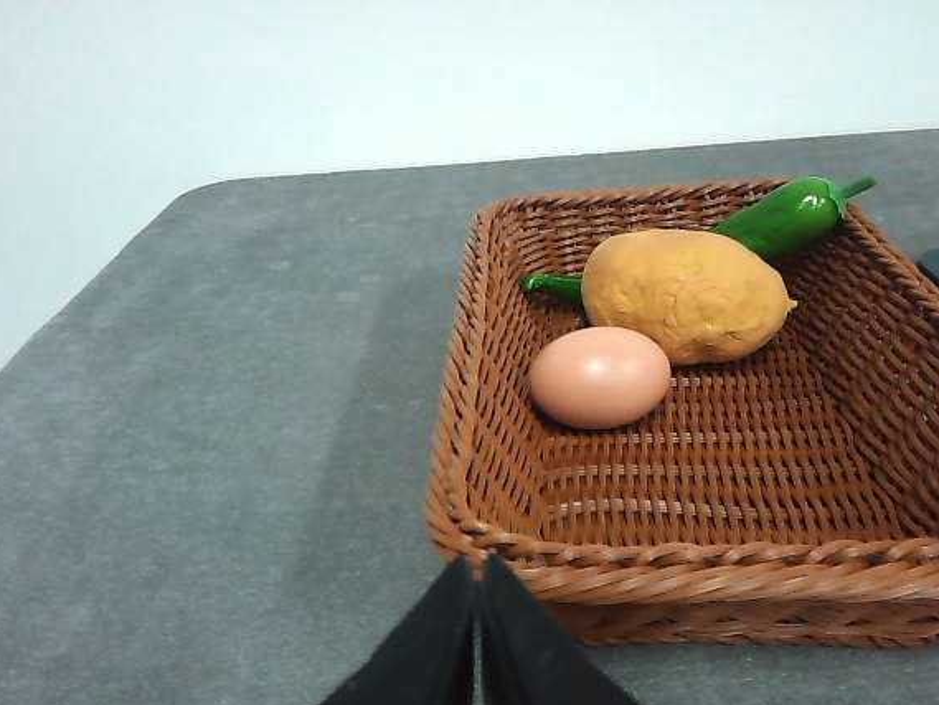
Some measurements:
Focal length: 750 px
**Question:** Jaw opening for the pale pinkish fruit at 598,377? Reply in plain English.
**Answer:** The real width of the pale pinkish fruit at 598,377 is roughly 4.3 centimetres.

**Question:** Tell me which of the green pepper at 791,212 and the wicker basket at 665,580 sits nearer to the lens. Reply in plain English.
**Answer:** Of the green pepper at 791,212 and the wicker basket at 665,580, nearest the camera position is the wicker basket.

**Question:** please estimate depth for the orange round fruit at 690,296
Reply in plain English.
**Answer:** The camera sees the orange round fruit at 690,296 at a depth of 32.5 centimetres.

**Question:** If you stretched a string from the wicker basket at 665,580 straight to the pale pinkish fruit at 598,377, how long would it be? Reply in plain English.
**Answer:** The straight-line distance between the wicker basket at 665,580 and the pale pinkish fruit at 598,377 is 12.6 centimetres.

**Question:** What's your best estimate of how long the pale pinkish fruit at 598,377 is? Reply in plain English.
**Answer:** The physical length of the pale pinkish fruit at 598,377 comes to roughly 6.0 centimetres.

